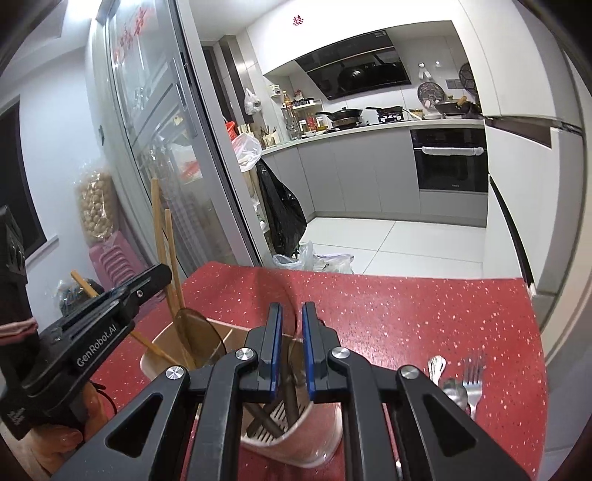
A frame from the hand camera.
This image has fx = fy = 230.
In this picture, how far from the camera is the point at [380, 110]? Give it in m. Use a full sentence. The camera is separated from the point at [380, 110] by 1.5 metres.
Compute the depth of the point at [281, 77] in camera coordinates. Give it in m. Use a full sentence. The point at [281, 77] sits 1.9 metres from the camera.
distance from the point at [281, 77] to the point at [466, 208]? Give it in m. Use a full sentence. The real-world distance between the point at [281, 77] and the point at [466, 208] is approximately 2.2 metres.
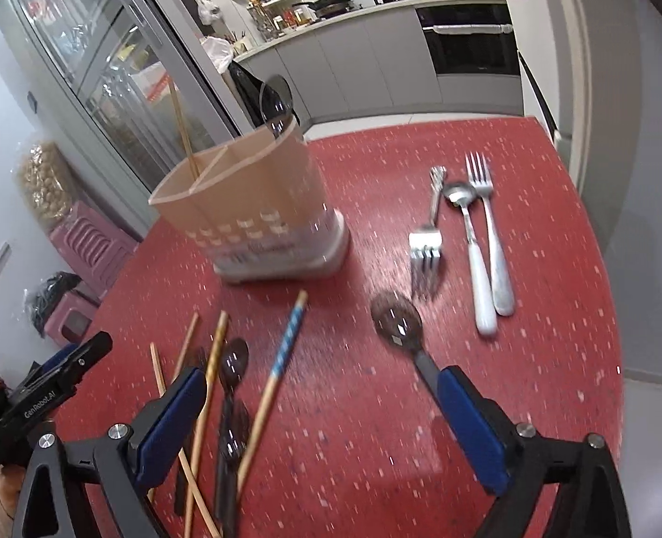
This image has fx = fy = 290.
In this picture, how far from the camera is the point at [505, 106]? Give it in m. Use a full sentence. The camera is separated from the point at [505, 106] by 1.3 metres.
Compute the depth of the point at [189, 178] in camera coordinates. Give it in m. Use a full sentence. The point at [189, 178] sits 0.3 metres from the camera.
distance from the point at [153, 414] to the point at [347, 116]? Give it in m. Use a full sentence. The real-world distance between the point at [153, 414] and the point at [347, 116] is approximately 2.2 metres.
